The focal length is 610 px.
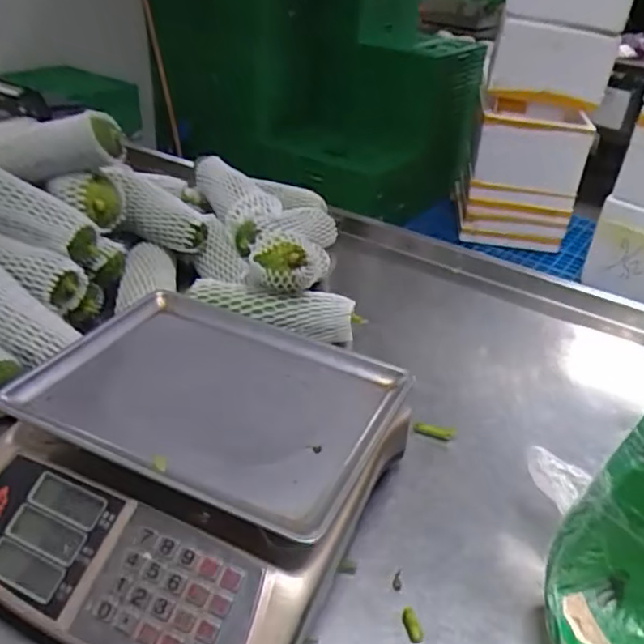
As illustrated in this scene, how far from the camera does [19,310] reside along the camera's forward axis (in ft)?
2.410

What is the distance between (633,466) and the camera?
18.28 inches

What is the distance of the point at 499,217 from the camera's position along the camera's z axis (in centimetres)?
241.9

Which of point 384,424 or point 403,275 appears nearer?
point 384,424

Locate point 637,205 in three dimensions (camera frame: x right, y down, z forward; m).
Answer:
(1.054, -0.389, 1.957)

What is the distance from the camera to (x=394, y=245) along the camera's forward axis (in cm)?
113.4

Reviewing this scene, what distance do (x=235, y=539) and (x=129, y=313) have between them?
312mm

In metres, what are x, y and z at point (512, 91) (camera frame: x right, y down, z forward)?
(0.676, -0.816, 2.100)

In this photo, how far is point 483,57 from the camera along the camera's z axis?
241.1 cm

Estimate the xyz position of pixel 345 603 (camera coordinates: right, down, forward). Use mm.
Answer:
(22, 253, 554)

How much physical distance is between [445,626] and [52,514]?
356 mm

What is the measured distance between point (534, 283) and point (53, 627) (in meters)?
0.833

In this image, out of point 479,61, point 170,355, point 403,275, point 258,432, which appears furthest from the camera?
point 479,61

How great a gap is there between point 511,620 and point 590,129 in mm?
1966

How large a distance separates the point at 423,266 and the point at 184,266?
16.55 inches

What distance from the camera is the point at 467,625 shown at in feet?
1.779

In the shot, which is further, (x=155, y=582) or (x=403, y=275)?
(x=403, y=275)

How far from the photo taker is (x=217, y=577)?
0.489 metres

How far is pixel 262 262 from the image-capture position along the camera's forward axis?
81.8 centimetres

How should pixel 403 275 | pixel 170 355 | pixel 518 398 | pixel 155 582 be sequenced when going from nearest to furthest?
pixel 155 582 < pixel 170 355 < pixel 518 398 < pixel 403 275

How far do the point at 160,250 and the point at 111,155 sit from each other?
0.535 feet

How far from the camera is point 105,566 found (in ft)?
1.662

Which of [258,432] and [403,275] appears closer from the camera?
[258,432]
